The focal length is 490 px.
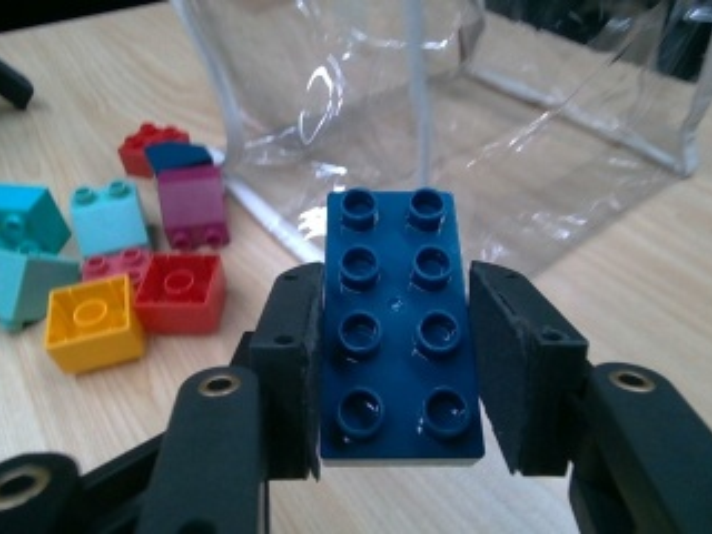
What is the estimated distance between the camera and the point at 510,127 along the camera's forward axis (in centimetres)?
35.4

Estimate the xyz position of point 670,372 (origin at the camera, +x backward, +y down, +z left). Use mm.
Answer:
(-208, 46, -137)

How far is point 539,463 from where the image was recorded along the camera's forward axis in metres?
0.075

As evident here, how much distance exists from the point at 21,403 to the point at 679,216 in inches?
13.72

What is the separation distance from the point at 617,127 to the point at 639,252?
5.13 inches

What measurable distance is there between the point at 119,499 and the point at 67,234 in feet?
0.794

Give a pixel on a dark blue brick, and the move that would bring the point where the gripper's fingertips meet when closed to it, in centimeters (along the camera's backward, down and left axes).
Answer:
[399,323], offset (0.7, 0.6, 0.0)

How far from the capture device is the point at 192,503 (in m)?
0.047

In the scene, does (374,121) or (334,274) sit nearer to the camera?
(334,274)

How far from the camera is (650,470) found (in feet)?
0.165

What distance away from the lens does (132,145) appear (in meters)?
0.291

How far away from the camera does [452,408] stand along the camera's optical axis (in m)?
0.091

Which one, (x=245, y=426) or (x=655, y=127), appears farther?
(x=655, y=127)

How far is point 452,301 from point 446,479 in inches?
3.77

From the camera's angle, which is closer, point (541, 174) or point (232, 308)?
point (232, 308)

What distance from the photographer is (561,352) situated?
0.068 metres

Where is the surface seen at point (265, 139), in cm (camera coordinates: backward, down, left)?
(-33.3, -8.8, 6.2)

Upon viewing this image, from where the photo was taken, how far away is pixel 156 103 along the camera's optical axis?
1.220ft
